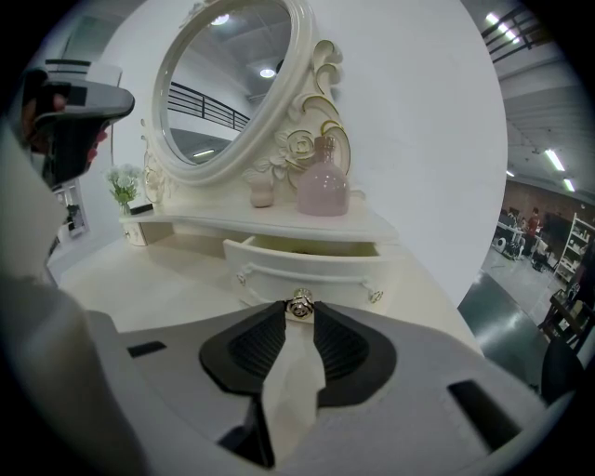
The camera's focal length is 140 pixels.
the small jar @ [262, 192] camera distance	22 centimeters
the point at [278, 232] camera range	14 centimeters
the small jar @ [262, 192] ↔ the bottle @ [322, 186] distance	10 centimeters
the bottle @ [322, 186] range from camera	17 centimeters
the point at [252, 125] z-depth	21 centimeters
